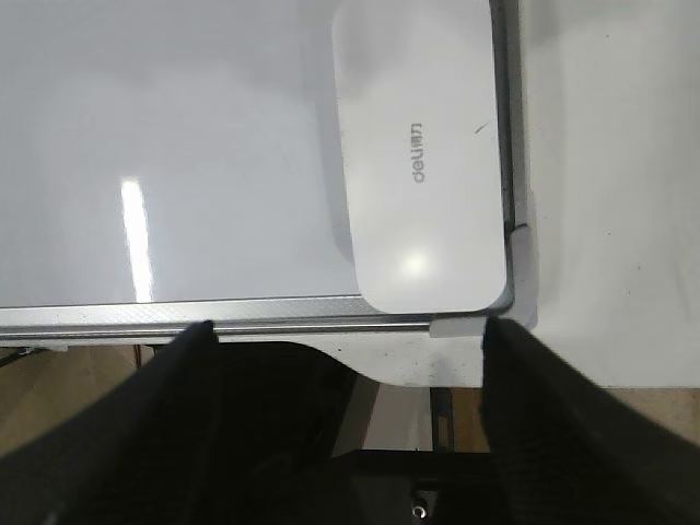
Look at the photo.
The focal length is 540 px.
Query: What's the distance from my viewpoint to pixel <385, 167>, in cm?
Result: 21.3 centimeters
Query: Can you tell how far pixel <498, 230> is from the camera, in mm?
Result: 211 millimeters
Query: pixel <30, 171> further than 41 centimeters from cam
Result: no
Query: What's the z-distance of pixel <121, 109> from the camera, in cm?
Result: 26.5 centimeters
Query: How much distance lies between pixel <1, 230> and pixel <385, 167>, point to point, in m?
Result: 0.214 meters
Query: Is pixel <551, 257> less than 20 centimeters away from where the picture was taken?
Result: no
